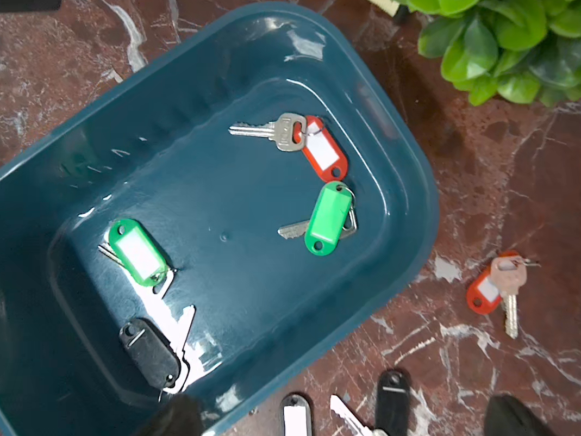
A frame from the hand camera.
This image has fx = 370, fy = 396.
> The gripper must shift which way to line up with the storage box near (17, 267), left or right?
The storage box near (17, 267)? left.
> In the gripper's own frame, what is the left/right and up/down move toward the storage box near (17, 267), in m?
Move 0.200 m to the left and 0.046 m down.
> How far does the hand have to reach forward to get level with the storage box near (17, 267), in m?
Looks like 0.119 m.
